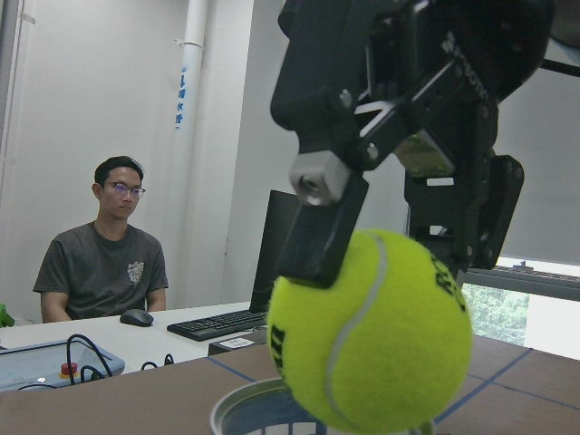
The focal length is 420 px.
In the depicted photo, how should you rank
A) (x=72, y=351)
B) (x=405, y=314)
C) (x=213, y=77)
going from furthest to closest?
(x=213, y=77), (x=72, y=351), (x=405, y=314)

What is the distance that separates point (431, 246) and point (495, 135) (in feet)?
0.193

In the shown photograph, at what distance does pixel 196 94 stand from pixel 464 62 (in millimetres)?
2518

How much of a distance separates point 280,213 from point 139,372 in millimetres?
523

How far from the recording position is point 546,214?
2.161m

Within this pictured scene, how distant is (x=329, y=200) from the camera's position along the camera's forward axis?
0.134m

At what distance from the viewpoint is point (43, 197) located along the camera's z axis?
2.210m

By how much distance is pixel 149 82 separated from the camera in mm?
2604

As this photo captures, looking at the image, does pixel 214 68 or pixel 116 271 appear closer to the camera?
pixel 116 271

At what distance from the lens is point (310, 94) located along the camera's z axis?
12.6 cm

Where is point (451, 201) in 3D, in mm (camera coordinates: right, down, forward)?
(73, -8, 191)

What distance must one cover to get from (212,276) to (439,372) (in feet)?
7.769

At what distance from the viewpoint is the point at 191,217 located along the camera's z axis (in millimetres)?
2549

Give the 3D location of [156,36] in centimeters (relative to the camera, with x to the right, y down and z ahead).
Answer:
(-83.1, -113.6, 261.3)

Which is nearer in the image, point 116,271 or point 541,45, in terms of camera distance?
point 541,45

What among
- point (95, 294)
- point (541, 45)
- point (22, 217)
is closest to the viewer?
point (541, 45)

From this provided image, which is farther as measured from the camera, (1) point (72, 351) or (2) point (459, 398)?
(1) point (72, 351)

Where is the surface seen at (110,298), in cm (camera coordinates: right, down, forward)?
(-69.6, 30.7, 162.8)

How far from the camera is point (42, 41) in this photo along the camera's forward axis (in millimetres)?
2150

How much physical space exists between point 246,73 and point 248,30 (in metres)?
0.247

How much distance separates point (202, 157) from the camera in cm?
253.5

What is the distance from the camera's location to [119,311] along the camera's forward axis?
165.8 centimetres

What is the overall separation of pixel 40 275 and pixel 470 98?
1.715 meters
